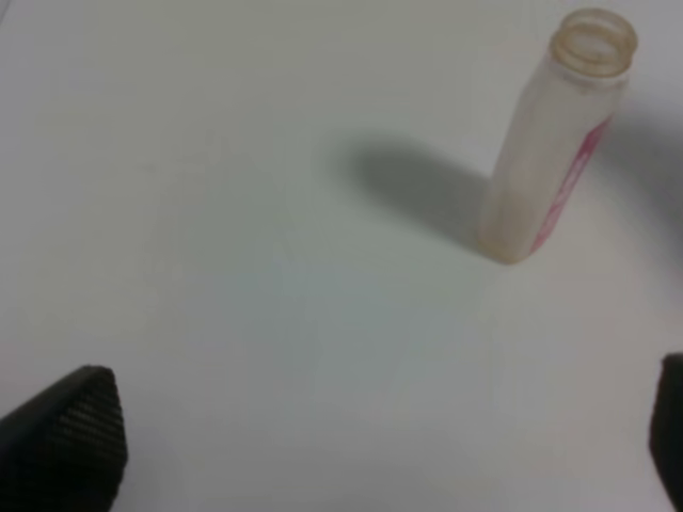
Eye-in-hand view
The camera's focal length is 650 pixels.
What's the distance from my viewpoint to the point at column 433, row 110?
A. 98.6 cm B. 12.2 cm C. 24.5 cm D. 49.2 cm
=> D
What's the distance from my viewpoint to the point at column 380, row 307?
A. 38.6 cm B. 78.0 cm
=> A
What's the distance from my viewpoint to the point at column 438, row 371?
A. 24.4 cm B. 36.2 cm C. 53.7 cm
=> B
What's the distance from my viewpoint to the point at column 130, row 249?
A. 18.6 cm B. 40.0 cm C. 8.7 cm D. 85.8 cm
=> B
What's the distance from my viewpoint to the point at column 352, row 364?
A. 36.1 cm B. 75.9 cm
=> A
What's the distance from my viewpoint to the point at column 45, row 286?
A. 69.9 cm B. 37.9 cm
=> B
